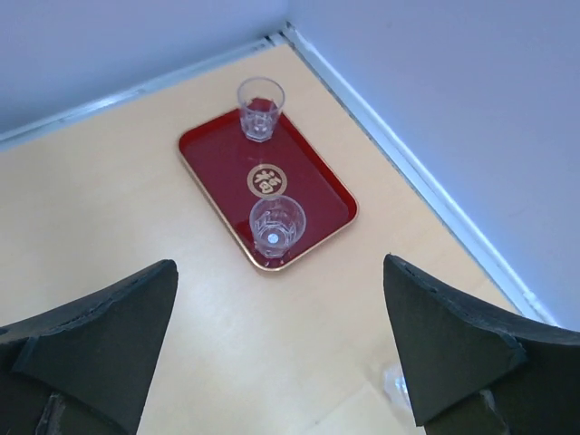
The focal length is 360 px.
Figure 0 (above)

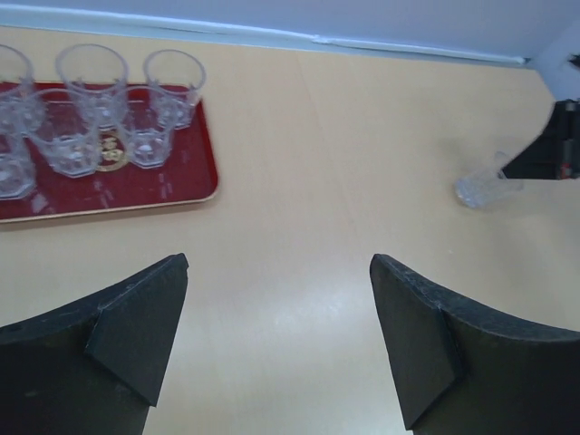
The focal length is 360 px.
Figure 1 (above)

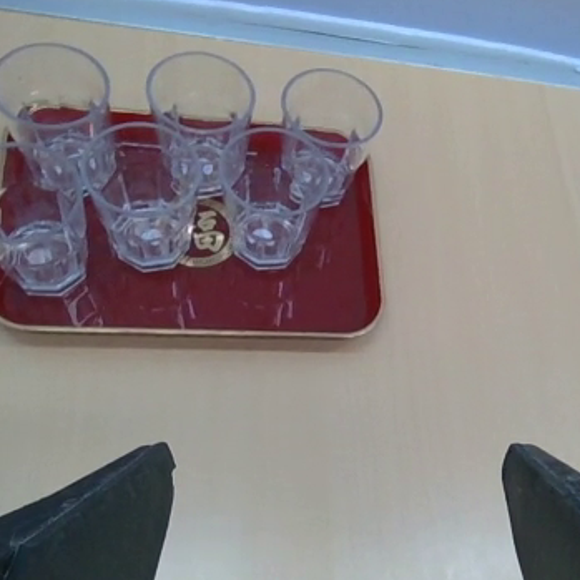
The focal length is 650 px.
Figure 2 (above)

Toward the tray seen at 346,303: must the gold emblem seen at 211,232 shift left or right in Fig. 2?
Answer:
Right.
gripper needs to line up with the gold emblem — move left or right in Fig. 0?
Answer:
Left.
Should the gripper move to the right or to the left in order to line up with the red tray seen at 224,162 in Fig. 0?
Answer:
Left.
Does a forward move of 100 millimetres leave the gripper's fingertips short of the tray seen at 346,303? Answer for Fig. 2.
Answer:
Yes.
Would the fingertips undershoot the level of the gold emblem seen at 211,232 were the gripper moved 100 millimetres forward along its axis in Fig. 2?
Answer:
Yes.
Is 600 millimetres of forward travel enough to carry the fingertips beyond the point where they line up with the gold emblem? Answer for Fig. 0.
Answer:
Yes.
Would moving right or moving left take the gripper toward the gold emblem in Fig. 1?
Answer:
Left.
